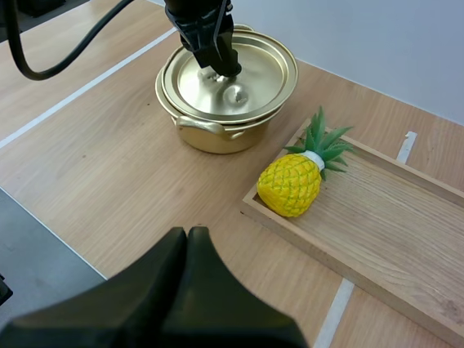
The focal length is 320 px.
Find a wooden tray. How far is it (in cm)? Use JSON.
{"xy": [391, 229], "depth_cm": 34.3}
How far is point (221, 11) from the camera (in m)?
0.291
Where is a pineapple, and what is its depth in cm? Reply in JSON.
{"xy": [288, 186], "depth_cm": 31.0}
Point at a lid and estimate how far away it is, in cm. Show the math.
Pixel: (204, 95)
Edge pixels: (167, 99), (294, 60)
Apparent size = sqrt((294 - 167)**2 + (99 - 60)**2) = 133 px
Actual size ~ 17.0 cm
Distance from the camera = focal length * actual size / apparent size = 320 * 17.0 / 133 = 40.9 cm
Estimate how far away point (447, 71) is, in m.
0.425
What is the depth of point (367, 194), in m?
0.370
